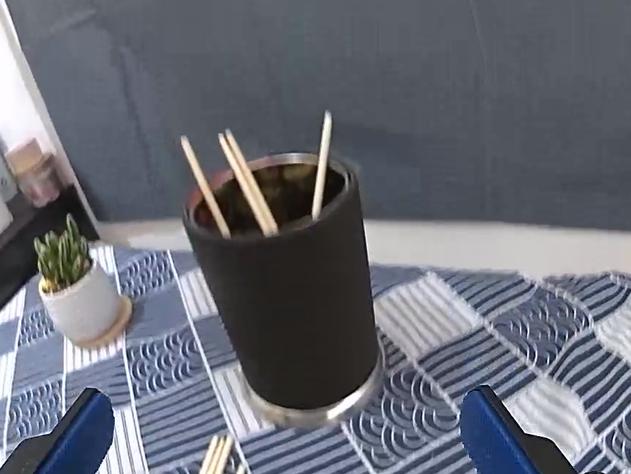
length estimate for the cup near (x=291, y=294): 19.1 cm
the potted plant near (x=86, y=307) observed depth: 40.8 cm
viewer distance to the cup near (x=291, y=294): 24.6 cm
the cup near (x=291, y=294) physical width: 9.5 cm
